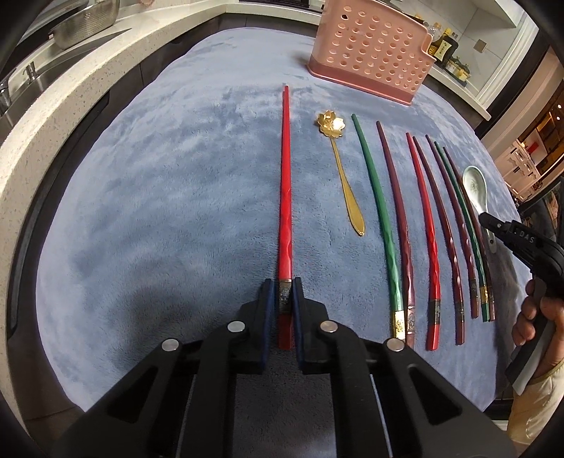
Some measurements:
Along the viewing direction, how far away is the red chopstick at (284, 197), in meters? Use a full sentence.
The red chopstick at (284, 197) sits 0.141 m from the camera.

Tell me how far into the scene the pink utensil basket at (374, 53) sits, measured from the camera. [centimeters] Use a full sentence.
In camera coordinates, the pink utensil basket at (374, 53) has a depth of 20.3 cm.

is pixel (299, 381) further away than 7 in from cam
no

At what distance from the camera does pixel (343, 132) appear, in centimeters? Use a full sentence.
From where the picture was taken, pixel (343, 132) is about 18.9 cm away.

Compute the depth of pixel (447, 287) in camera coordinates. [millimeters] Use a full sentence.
The depth of pixel (447, 287) is 141 mm.

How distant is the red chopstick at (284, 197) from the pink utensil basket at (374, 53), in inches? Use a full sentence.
Between the pink utensil basket at (374, 53) and the red chopstick at (284, 197), the distance is 10.2 in.

